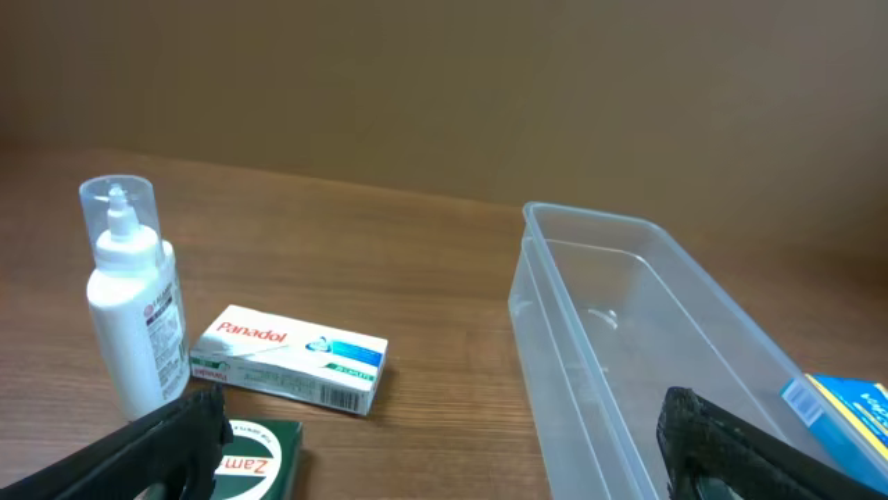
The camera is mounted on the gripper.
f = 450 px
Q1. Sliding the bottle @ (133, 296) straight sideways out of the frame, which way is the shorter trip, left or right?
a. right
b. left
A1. b

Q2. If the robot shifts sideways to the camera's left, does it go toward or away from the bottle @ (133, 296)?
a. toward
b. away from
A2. a

